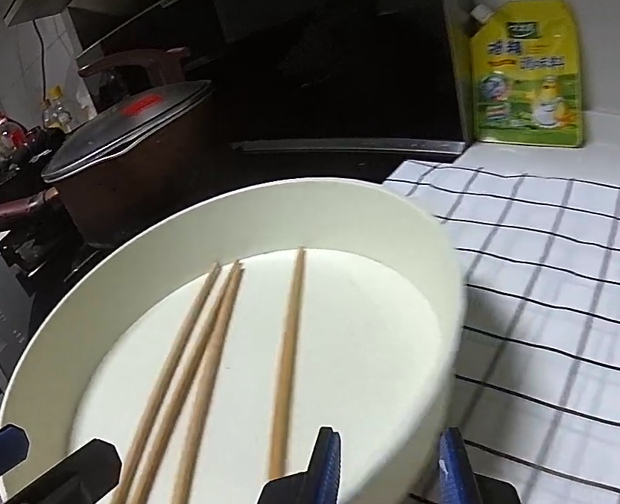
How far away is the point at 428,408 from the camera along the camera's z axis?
5.87 inches

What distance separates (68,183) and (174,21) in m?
0.431

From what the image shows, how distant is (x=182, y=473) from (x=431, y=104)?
454mm

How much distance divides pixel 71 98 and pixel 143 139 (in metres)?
0.892

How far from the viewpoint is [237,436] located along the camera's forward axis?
0.232m

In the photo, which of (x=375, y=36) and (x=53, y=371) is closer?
(x=53, y=371)

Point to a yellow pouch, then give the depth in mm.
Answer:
[528, 74], 451 mm

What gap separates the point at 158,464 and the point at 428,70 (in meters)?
0.460

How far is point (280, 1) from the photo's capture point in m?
0.536

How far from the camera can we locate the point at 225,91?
2.294ft

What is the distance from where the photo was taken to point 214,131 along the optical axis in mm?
429

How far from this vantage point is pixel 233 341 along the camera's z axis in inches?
11.76

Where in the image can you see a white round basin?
(431, 294)

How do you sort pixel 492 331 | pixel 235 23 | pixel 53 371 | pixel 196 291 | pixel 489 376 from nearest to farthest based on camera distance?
pixel 489 376 < pixel 492 331 < pixel 53 371 < pixel 196 291 < pixel 235 23

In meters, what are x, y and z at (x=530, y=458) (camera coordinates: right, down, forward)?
(0.107, 0.100, 0.190)

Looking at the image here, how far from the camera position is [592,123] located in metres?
0.440

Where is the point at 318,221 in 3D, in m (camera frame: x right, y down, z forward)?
(0.006, -0.023, 0.342)

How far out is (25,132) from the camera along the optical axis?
49.03 inches

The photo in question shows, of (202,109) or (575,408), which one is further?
(202,109)
